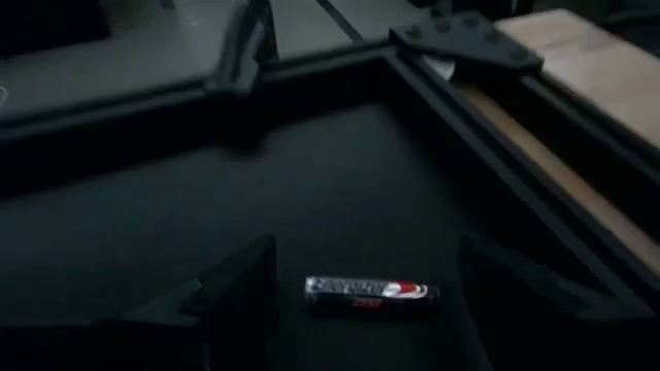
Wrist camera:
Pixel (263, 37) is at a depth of 6.7 inches.
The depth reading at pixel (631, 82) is 7.5 inches.
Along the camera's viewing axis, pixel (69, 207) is 5.4 inches out.
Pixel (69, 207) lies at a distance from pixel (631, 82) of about 11.5 inches.
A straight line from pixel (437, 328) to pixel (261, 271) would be 2.5 inches long.
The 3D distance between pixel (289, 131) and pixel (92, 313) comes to 4.2 inches.
